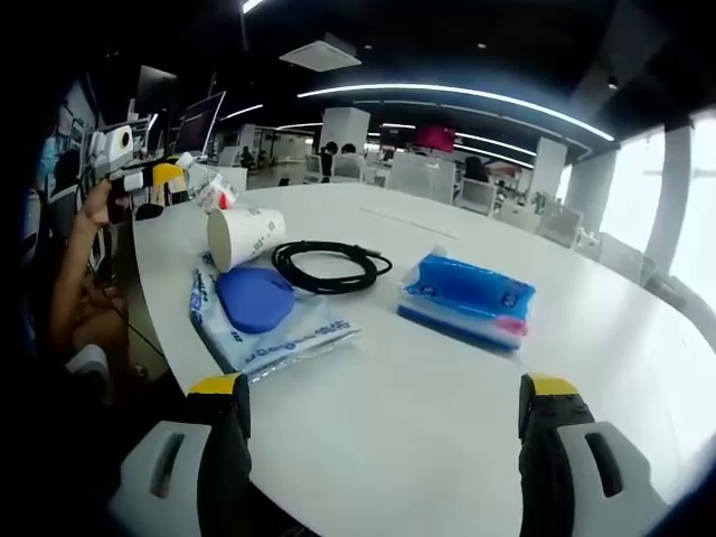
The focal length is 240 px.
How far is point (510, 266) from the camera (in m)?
0.451
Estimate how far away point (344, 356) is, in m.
0.184
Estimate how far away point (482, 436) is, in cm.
12.7
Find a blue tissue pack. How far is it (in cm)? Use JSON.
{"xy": [465, 300], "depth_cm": 23.3}
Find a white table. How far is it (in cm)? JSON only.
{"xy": [448, 369], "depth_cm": 18.6}
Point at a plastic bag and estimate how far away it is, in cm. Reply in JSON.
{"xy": [265, 348], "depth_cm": 15.0}
